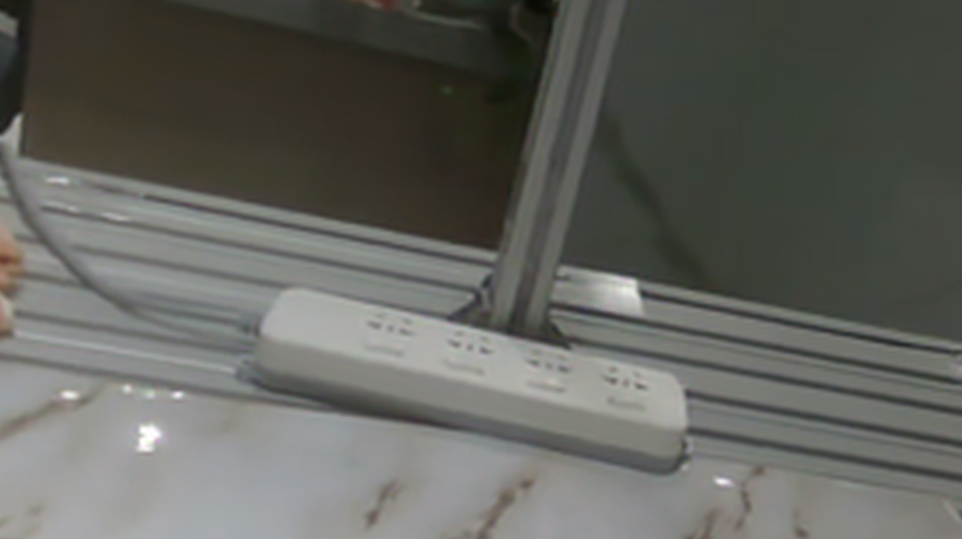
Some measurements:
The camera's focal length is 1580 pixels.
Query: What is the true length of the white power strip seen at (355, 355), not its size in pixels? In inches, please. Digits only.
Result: 8.7
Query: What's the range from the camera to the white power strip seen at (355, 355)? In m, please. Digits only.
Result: 0.793
